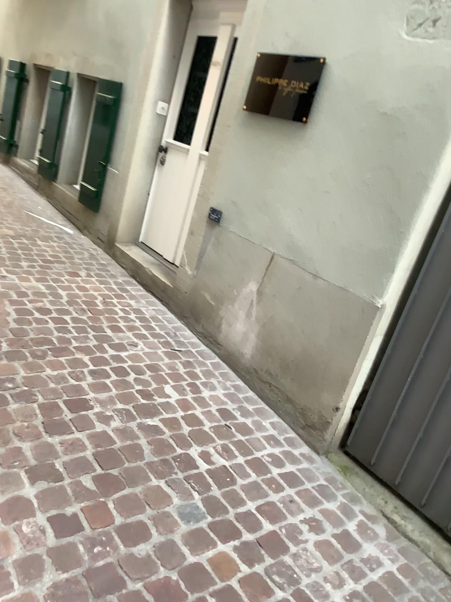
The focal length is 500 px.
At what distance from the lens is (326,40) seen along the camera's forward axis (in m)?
2.39

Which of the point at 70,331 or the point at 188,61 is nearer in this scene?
the point at 70,331

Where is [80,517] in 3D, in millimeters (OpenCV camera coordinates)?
(-455, 699, 1565)

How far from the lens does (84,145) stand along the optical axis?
4141 mm

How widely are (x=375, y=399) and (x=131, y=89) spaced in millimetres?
2959

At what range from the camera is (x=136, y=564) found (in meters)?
1.47

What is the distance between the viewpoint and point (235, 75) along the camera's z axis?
9.46ft

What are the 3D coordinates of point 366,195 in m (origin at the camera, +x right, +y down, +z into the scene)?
(0.62, -0.44, 2.19)

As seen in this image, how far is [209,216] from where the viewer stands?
3.02 m

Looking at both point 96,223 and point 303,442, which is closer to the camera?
point 303,442

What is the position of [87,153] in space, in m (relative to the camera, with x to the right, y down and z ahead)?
(-1.14, -1.17, 4.13)

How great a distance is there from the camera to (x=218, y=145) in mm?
2914

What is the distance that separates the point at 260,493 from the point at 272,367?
2.50ft

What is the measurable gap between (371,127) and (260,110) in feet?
2.31

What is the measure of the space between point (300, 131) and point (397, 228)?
30.5 inches

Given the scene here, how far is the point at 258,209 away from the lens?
2.71 metres

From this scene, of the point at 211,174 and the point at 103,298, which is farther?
the point at 103,298

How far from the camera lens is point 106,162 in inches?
161

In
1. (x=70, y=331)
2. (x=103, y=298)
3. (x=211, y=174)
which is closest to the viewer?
(x=70, y=331)

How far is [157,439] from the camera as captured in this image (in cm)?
205

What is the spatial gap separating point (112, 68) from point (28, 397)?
10.1 feet

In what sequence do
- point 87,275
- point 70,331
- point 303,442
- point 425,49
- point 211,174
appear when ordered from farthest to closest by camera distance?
point 87,275, point 211,174, point 70,331, point 303,442, point 425,49

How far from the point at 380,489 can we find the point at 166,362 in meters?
1.22
